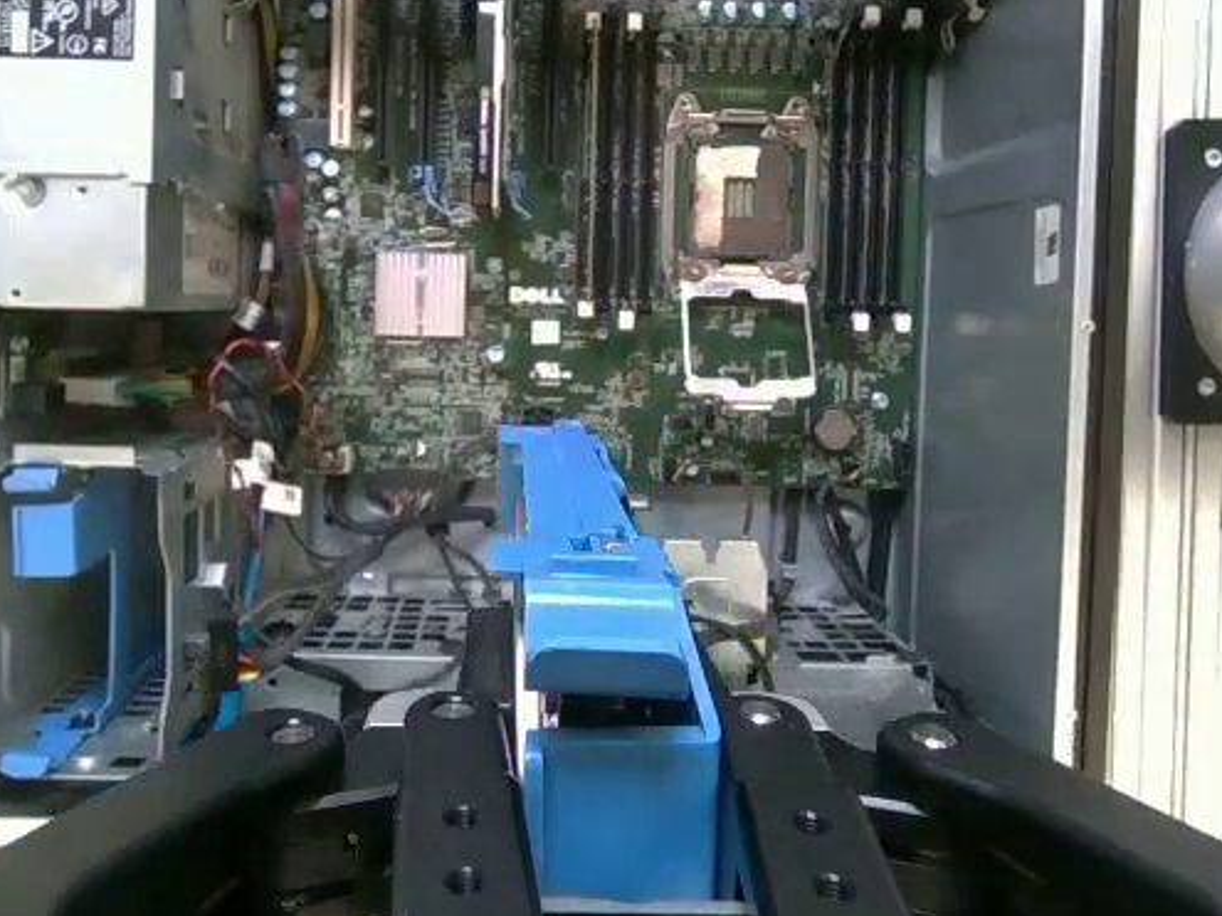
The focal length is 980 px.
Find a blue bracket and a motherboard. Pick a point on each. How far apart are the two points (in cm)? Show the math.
Blue bracket: at (630, 791), depth ≈ 11.0 cm
Motherboard: at (603, 139), depth ≈ 48.8 cm
Gap across the image ≈ 15.9 cm
Depth gap = 48.8 - 11.0 = 37.8 cm
Straight-line distance = √(gap across the image² + depth gap²) = √(15.9² + 37.8²) = 41.0 cm
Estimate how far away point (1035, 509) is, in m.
0.369
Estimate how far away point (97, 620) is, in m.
0.443
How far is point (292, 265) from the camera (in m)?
0.420
